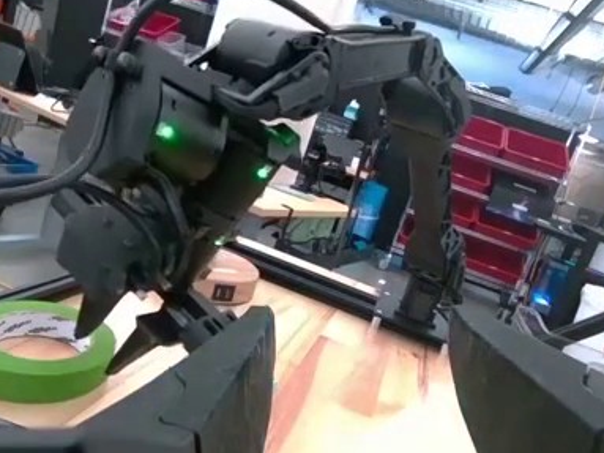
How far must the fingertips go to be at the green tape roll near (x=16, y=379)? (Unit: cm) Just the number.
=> 35.4
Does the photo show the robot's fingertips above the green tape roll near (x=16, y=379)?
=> yes
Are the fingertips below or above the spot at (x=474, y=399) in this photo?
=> above
